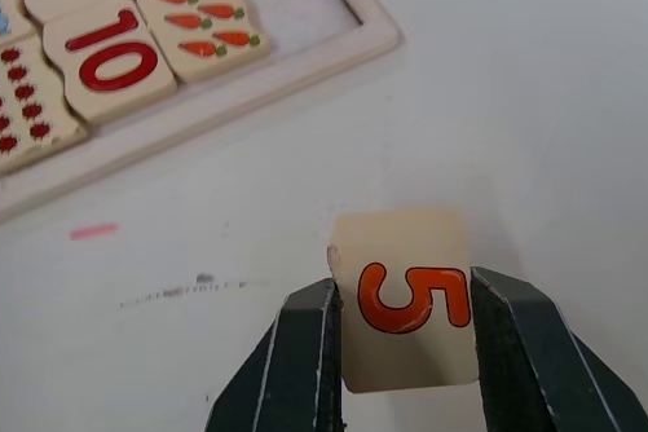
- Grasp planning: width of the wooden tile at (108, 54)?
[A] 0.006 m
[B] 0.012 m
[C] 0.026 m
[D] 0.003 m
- [C] 0.026 m
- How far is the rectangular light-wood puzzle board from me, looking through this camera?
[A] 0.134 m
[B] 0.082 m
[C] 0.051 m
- [A] 0.134 m
